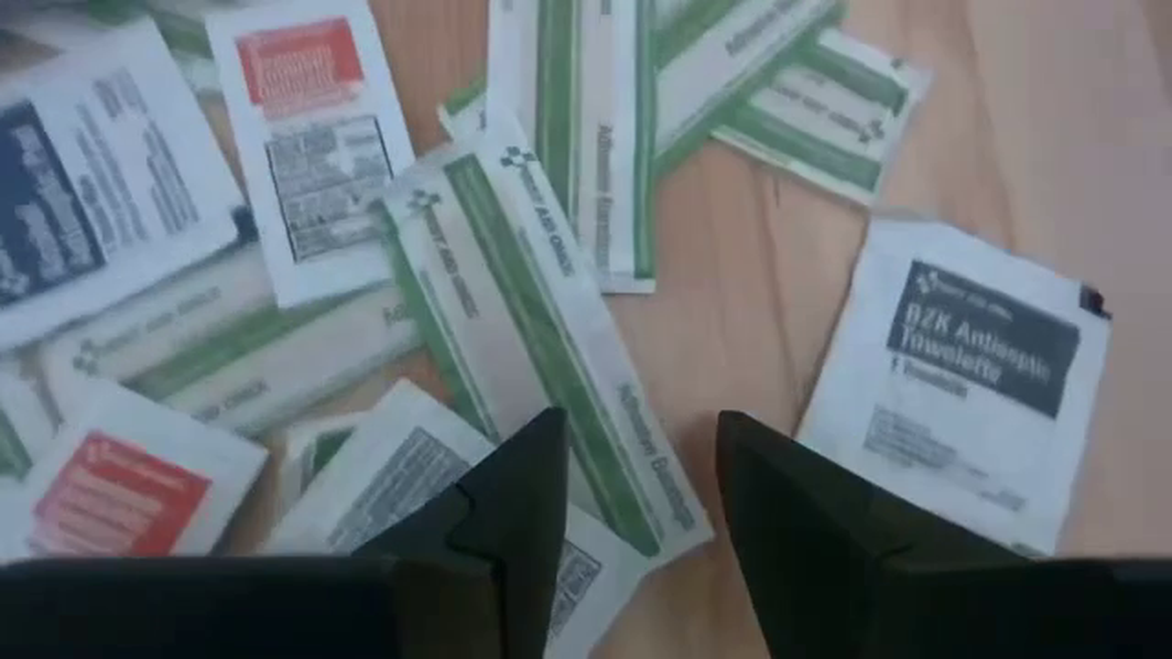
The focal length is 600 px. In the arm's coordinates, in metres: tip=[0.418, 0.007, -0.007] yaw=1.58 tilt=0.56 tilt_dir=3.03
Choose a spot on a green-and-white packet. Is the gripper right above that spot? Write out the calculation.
Green-and-white packet: pixel (510, 312)
Spot straight below the gripper: (642, 432)
Offset right in the image ~ -0.026 m
Offset up in the image ~ 0.022 m
Image right, in the arm's axes = (cos(yaw), sin(yaw)) = (cos(1.58), sin(1.58)) = (-0.009, 1.000)
Image up, in the arm's axes = (-sin(yaw), cos(yaw)) = (-1.000, -0.009)
Move = offset right * image right + offset up * image up = -0.026 * (-0.009, 1.000) + 0.022 * (-1.000, -0.009) = (-0.022, -0.026) m
Goal = tip + move = (0.418, 0.007) + (-0.022, -0.026) = (0.396, -0.019) m
Length of the move = sqrt((-0.022)**2 + (-0.026)**2) = 0.034 m
Lined up (within 0.02 m)? 0.034 >= 0.02, so no
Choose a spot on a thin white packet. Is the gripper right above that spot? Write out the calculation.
Thin white packet: pixel (949, 409)
Spot straight below the gripper: (642, 432)
Offset right in the image ~ 0.061 m
Offset up in the image ~ 0.004 m
Image right, in the arm's axes = (cos(yaw), sin(yaw)) = (cos(1.58), sin(1.58)) = (-0.009, 1.000)
Image up, in the arm's axes = (-sin(yaw), cos(yaw)) = (-1.000, -0.009)
Move = offset right * image right + offset up * image up = 0.061 * (-0.009, 1.000) + 0.004 * (-1.000, -0.009) = (-0.005, 0.061) m
Goal = tip + move = (0.418, 0.007) + (-0.005, 0.061) = (0.413, 0.068) m
Length of the move = sqrt((-0.005)**2 + 0.061**2) = 0.061 m
Lined up (within 0.02 m)? 0.061 >= 0.02, so no
